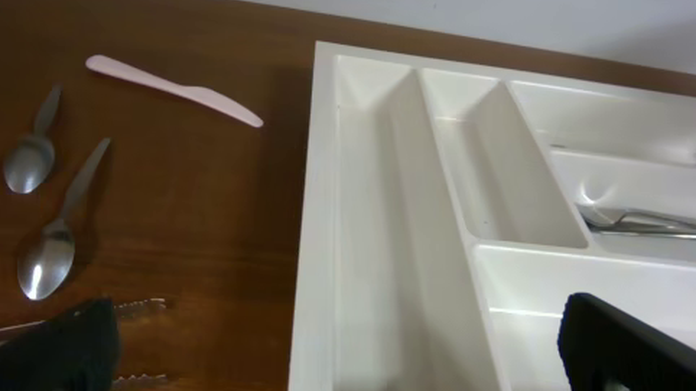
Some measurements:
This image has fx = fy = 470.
lateral delta fingertips to the spoon at <44, 263>
A: 16.1 centimetres right B: 16.1 centimetres left
B
Robot self-check: advance 20 centimetres in gripper direction; still short of the spoon at <44, 263>?
A: No B: Yes
A
